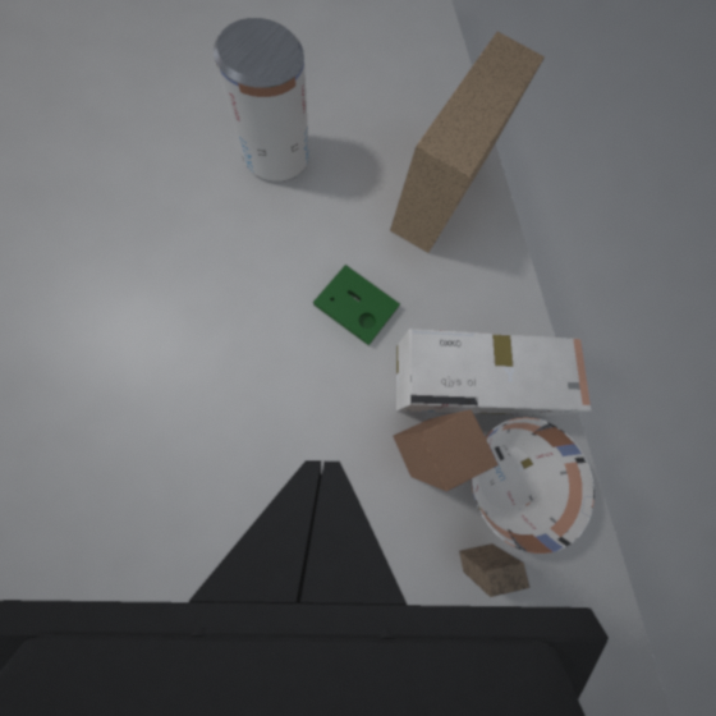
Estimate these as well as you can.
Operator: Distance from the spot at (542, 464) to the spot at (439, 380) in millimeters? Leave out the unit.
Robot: 139
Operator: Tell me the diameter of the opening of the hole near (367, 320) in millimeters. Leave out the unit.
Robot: 17
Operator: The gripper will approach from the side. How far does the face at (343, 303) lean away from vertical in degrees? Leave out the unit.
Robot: 90
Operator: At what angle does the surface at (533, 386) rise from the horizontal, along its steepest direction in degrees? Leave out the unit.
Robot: 0
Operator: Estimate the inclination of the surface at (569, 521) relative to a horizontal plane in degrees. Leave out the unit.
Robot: 65
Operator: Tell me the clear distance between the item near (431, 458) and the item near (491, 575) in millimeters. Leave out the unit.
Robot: 74
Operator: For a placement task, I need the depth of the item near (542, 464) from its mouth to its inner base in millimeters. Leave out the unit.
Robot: 40
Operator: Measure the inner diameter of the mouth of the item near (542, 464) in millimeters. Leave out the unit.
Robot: 103
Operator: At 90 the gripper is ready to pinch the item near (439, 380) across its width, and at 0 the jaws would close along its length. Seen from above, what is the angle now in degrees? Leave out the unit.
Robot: 0
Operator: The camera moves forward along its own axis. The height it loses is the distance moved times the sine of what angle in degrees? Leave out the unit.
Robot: 75
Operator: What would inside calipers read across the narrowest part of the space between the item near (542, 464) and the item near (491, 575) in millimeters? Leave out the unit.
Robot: 7
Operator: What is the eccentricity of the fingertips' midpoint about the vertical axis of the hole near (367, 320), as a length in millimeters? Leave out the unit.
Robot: 134
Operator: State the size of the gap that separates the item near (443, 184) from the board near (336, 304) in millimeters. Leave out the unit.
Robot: 68
